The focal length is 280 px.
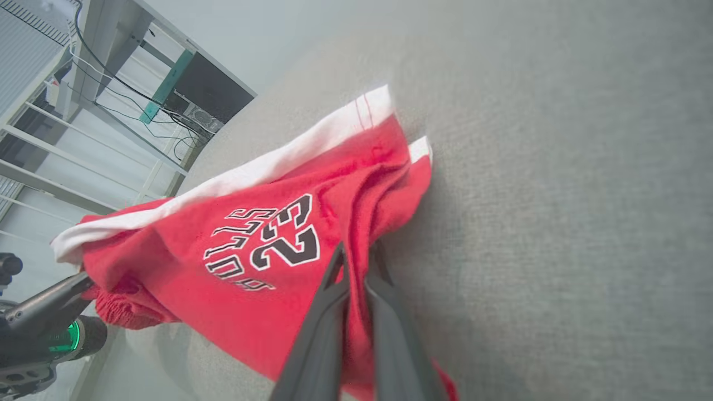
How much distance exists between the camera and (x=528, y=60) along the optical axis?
12.4 cm

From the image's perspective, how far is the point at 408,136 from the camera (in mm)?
159

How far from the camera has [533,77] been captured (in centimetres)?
11.9

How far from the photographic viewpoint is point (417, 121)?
15.8 cm

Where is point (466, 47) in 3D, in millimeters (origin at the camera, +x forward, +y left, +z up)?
(157, -65, 103)

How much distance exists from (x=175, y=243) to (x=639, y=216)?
230 mm

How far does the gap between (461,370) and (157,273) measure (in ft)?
0.681

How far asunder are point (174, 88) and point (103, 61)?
0.855 feet

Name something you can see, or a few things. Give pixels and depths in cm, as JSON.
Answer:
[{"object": "white rack", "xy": [49, 183], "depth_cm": 146.4}]

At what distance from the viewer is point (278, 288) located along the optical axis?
0.446 ft

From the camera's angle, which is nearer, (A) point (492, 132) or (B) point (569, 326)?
(B) point (569, 326)

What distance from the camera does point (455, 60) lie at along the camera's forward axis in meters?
0.158

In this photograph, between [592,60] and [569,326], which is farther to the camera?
[592,60]

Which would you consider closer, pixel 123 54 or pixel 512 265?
pixel 512 265

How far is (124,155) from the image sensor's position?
1660mm

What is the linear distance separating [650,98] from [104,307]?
35.3cm

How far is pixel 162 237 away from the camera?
0.601 feet

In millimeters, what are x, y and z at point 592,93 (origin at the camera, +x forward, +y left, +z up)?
(100, -90, 49)
